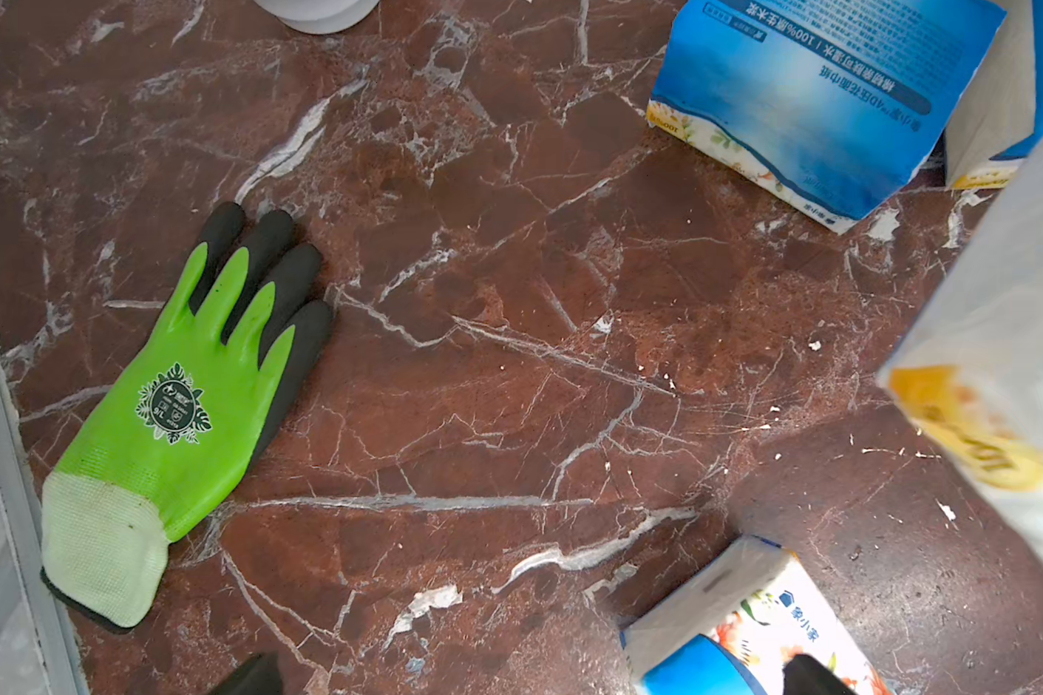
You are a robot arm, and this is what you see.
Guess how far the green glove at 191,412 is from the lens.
292 millimetres
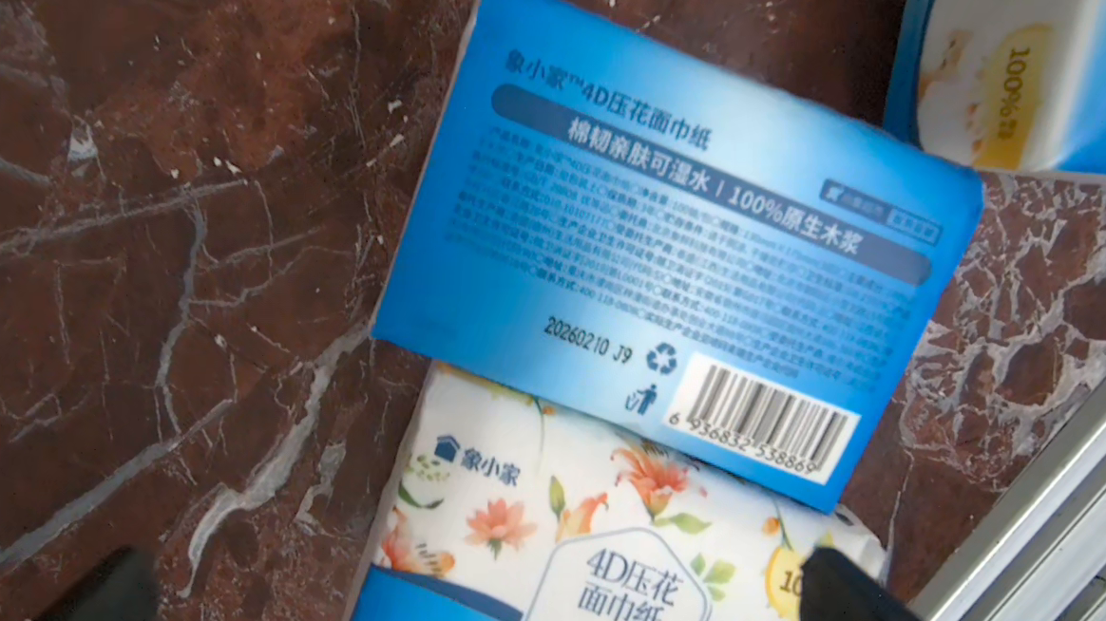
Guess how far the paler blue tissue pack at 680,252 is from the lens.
153 millimetres
